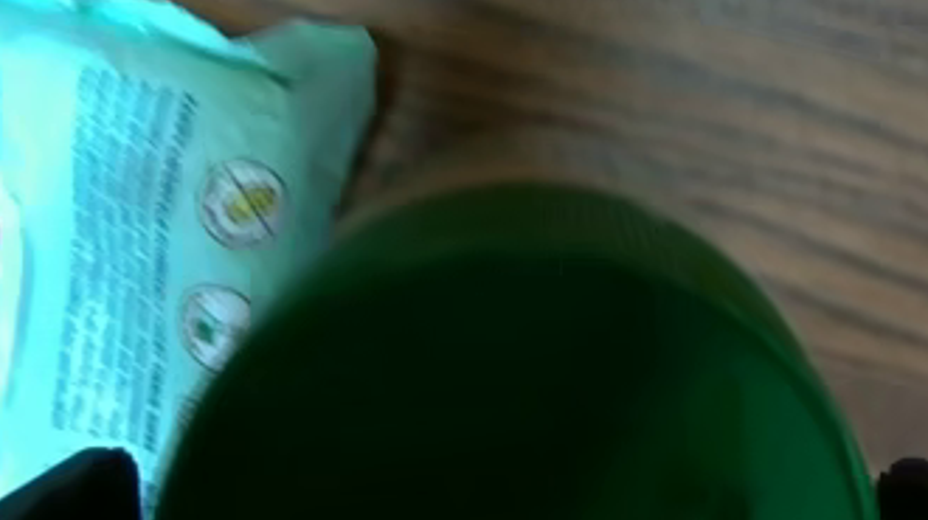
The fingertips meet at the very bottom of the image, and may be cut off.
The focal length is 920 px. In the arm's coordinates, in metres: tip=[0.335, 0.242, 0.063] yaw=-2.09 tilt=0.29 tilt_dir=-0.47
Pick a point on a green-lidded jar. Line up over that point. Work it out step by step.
Green-lidded jar: pixel (516, 476)
Where the gripper would land: (510, 502)
Error right in the picture ≈ 0.001 m
Error up in the picture ≈ 0.011 m
Picture right, in the arm's axes = (cos(yaw), sin(yaw)) = (cos(-2.09), sin(-2.09)) = (-0.496, -0.868)
Picture up, in the arm's axes = (-sin(yaw), cos(yaw)) = (0.868, -0.496)
Move = error right · picture right + error up · picture up = 0.001 · (-0.496, -0.868) + 0.011 · (0.868, -0.496) = (0.009, -0.006) m
Target = tip + move = (0.335, 0.242) + (0.009, -0.006) = (0.344, 0.236) m
Distance to move = √(0.009² + (-0.006)²) = 0.011 m
Lined up before moving (within 0.02 m)? 0.011 < 0.02, so yes
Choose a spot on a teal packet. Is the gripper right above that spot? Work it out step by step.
Teal packet: pixel (111, 147)
Where the gripper would land: (510, 502)
Error right in the picture ≈ -0.061 m
Error up in the picture ≈ 0.032 m
Picture right, in the arm's axes = (cos(yaw), sin(yaw)) = (cos(-2.09), sin(-2.09)) = (-0.496, -0.868)
Picture up, in the arm's axes = (-sin(yaw), cos(yaw)) = (0.868, -0.496)
Move = error right · picture right + error up · picture up = -0.061 · (-0.496, -0.868) + 0.032 · (0.868, -0.496) = (0.058, 0.037) m
Target = tip + move = (0.335, 0.242) + (0.058, 0.037) = (0.393, 0.279) m
Distance to move = √(0.058² + 0.037²) = 0.069 m
Lined up (within 0.02 m)? 0.069 ≥ 0.02, so no
